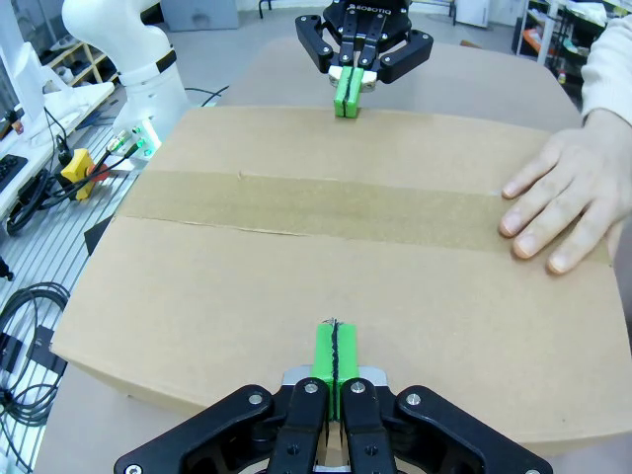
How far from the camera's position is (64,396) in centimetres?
25.1

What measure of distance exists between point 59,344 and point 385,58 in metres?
0.308

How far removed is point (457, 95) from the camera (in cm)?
48.6

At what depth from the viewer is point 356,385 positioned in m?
0.102

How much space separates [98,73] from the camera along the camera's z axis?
7.948 feet

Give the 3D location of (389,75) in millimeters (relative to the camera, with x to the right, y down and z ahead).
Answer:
(60, -139, 270)

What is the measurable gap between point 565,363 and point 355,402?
0.117 metres

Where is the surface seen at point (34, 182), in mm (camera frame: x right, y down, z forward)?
(-632, -139, 616)

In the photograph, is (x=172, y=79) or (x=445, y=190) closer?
(x=445, y=190)

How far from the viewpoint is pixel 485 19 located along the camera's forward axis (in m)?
2.790

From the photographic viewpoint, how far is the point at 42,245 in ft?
1.867

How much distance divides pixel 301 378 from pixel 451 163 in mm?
190

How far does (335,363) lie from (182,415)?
191 mm

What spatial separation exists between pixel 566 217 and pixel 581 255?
0.082ft

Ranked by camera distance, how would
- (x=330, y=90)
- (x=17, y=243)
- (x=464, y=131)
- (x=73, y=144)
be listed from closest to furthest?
(x=464, y=131), (x=330, y=90), (x=17, y=243), (x=73, y=144)

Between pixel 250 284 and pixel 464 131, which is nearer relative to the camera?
pixel 250 284

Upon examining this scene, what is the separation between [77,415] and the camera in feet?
0.790

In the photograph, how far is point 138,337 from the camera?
0.165 meters

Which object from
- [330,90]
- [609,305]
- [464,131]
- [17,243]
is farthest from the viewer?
[17,243]

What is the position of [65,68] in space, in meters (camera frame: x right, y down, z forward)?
(-2.024, -1.418, 2.128)

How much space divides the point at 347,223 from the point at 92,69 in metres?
3.232

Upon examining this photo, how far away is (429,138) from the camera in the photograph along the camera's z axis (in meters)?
0.255
